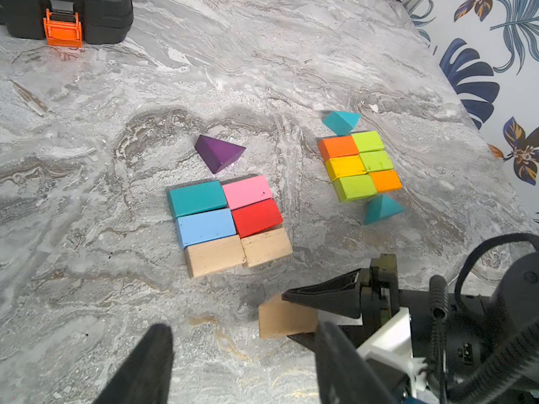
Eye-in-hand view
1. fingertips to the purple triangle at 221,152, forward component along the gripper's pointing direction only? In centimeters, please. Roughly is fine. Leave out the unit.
29
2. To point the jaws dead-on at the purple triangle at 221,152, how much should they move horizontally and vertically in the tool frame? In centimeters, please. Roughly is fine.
left: 3, then down: 7
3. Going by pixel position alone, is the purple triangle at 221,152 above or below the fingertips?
above
